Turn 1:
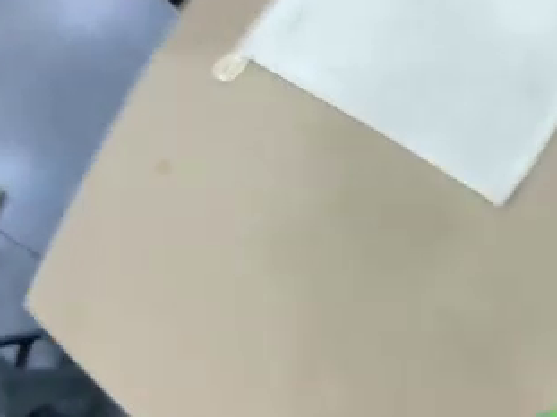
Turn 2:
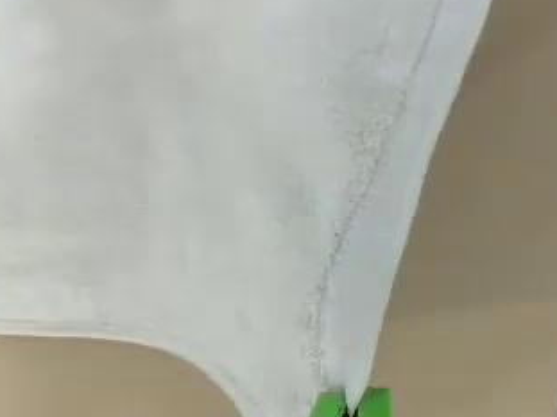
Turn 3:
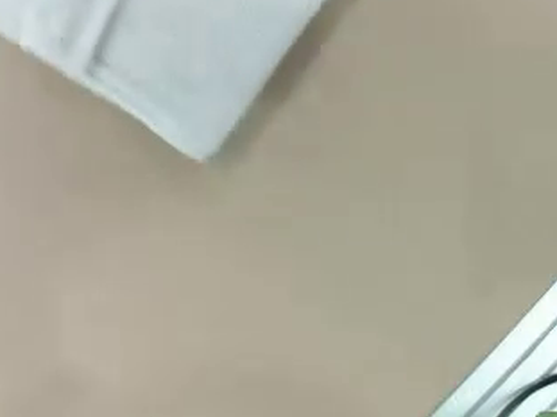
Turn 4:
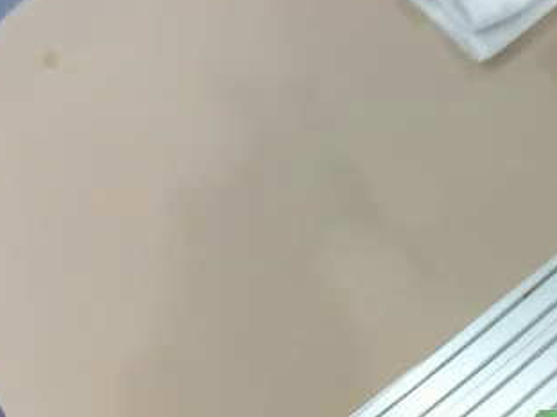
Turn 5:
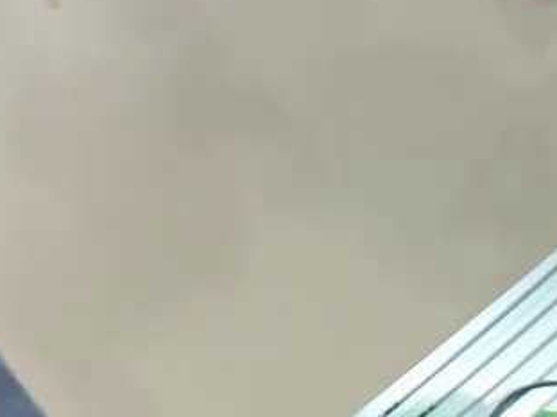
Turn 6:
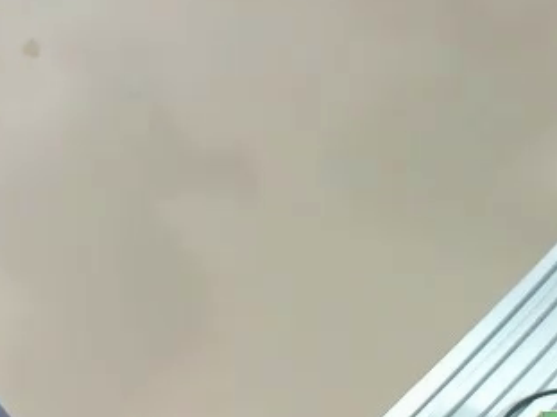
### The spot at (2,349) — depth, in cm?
The camera is 58.8 centimeters from the spot at (2,349).

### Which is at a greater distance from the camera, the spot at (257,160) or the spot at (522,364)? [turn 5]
The spot at (522,364) is more distant.

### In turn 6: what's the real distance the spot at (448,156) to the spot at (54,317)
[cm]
About 40.1 centimeters, straight-line.

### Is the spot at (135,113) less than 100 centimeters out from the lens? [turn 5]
yes

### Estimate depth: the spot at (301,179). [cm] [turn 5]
Around 58.3 centimeters.

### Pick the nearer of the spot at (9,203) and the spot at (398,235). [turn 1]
The spot at (398,235) is nearer the lens.

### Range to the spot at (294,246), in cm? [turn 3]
The camera is 34.3 centimeters from the spot at (294,246).

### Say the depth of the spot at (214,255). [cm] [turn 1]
It's roughly 69.3 centimeters from the lens.

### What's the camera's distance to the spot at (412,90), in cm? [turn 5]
The spot at (412,90) sits about 57.9 centimeters away.

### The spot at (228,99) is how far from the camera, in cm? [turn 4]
Close to 64.6 centimeters.

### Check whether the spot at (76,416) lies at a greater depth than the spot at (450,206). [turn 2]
yes

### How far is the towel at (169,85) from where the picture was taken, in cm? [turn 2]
About 29.6 centimeters from the camera.

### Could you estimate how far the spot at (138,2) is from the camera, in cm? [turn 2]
Its depth is about 29.0 centimeters.

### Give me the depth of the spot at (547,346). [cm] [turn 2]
29.6 centimeters or so.

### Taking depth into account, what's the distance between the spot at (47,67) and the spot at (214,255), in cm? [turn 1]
They're about 172.7 centimeters apart.

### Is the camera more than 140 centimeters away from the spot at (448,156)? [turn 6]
no

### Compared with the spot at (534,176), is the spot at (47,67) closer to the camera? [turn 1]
no

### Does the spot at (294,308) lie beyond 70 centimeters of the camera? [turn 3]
no

